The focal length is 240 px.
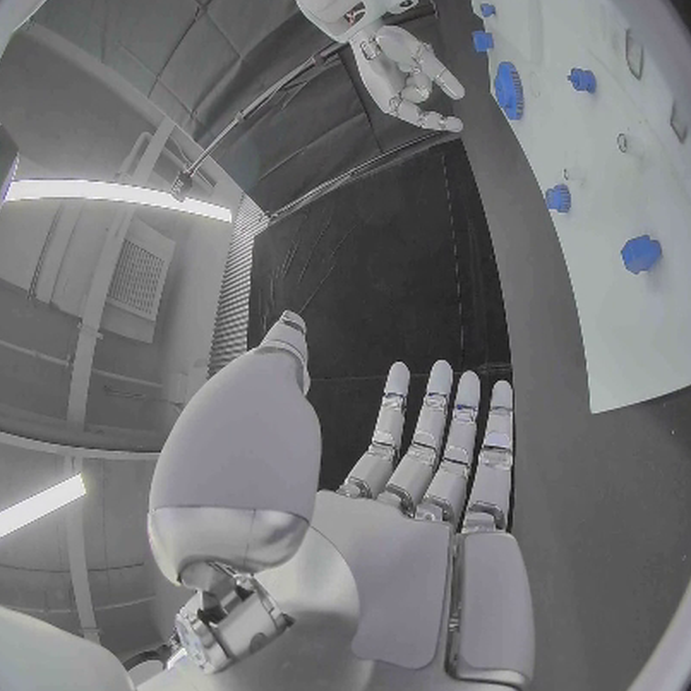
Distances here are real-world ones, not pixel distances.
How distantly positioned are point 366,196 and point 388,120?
329 mm

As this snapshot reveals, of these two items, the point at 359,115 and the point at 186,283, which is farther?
the point at 186,283

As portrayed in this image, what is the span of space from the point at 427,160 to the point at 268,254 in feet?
3.368

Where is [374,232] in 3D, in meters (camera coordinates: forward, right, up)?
(0.962, 0.127, 0.389)

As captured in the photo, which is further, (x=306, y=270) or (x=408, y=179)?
(x=306, y=270)

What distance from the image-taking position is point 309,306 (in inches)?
44.52

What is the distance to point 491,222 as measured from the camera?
431mm

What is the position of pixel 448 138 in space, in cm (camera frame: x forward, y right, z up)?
(88.1, 48.6, 77.2)

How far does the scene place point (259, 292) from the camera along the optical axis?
1.414 metres

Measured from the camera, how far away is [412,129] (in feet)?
3.102

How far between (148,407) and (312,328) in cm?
178.7

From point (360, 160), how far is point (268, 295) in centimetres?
82.0

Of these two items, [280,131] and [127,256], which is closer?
[280,131]

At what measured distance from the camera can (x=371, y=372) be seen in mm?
884

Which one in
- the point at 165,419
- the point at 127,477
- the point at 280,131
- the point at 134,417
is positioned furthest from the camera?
the point at 165,419

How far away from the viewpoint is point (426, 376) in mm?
751

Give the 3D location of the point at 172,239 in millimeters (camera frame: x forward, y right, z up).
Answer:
(1854, -1702, 881)

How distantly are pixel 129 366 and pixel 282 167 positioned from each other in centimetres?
182.0

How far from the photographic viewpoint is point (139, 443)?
4.516 ft

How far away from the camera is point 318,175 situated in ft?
4.025

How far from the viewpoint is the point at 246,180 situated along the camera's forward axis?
118.9 cm

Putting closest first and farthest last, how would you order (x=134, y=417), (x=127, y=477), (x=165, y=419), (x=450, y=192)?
(x=450, y=192) → (x=127, y=477) → (x=134, y=417) → (x=165, y=419)

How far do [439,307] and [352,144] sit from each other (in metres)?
0.825
